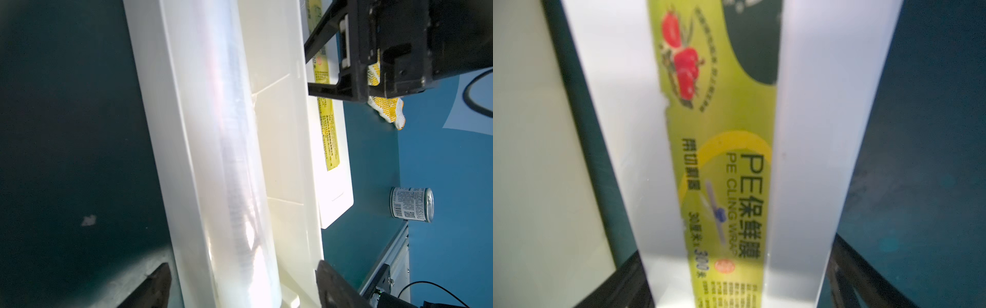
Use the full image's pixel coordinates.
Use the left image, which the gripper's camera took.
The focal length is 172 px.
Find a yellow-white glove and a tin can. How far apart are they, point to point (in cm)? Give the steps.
Yellow-white glove: pixel (386, 109), depth ≈ 36.5 cm
Tin can: pixel (411, 203), depth ≈ 37.9 cm
Offset in the image plane ≈ 20.1 cm
Depth offset = 37.9 − 36.5 = 1.4 cm
Total distance = √(offset in the image plane² + depth offset²) = √(20.1² + 1.4²) = 20.1 cm
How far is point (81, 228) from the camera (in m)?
0.097
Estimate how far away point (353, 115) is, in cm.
29.6
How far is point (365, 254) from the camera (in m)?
0.337
